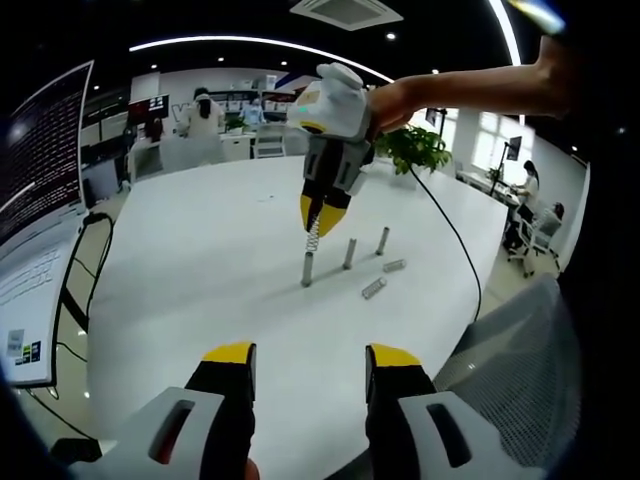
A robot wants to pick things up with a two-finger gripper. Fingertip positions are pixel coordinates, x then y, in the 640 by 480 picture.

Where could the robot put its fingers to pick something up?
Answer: [[387, 260], [402, 274]]

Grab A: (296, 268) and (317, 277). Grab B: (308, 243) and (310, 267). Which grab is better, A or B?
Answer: B

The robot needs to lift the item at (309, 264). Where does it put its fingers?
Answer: [[297, 253], [324, 256]]

